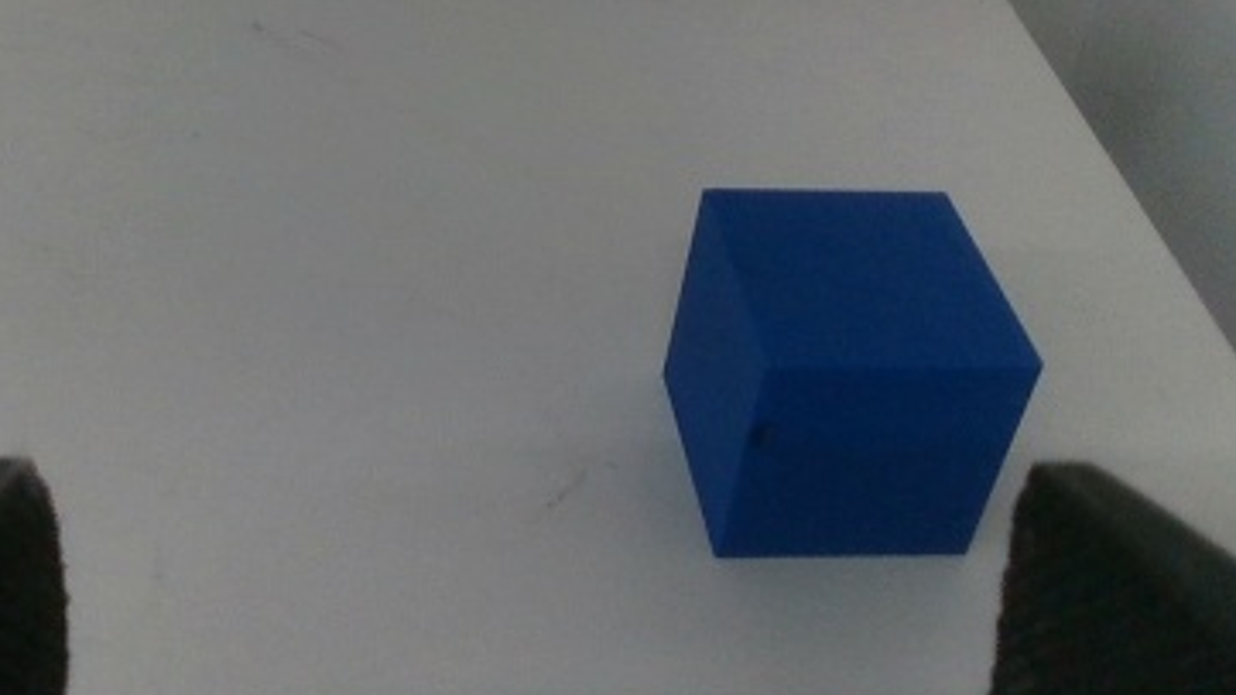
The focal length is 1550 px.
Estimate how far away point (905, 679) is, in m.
0.285
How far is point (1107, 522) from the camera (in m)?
0.103
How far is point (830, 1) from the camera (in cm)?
48.8
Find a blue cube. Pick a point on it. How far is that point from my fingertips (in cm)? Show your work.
Where the fingertips would meet: pixel (545, 559), depth ≈ 11.9 cm
Blue cube: pixel (847, 368), depth ≈ 27.0 cm
Ahead = object depth - fingertip depth = 27.0 - 11.9 = 15.1 cm
Right of the fingertips ≈ 6.1 cm
Down from the fingertips ≈ 0.7 cm
Distance = √(ahead² + right² + down²) = √(15.1² + 6.1² + 0.7²) = 16.3 cm
